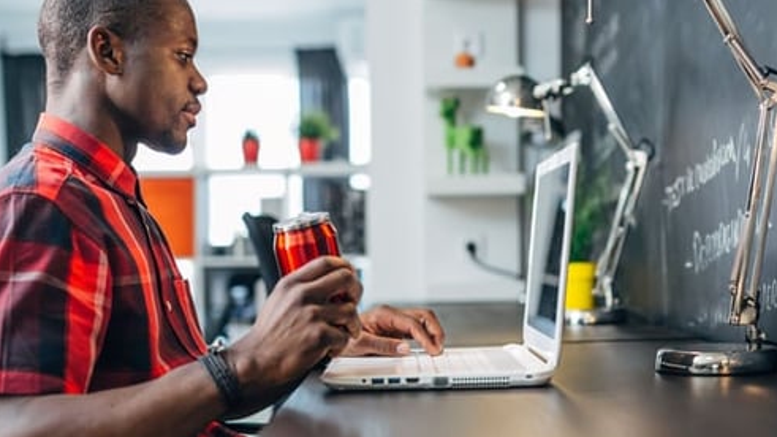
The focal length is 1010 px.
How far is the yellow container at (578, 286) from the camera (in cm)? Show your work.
Endpoints: (581, 261), (579, 311)
True span ≈ 10.9 cm
Span in pixels = √((581 - 579)² + (311 - 261)²) = 50 px
Depth = focal length × true span / span in pixels = 1010 × 10.9 / 50 = 220.2 cm
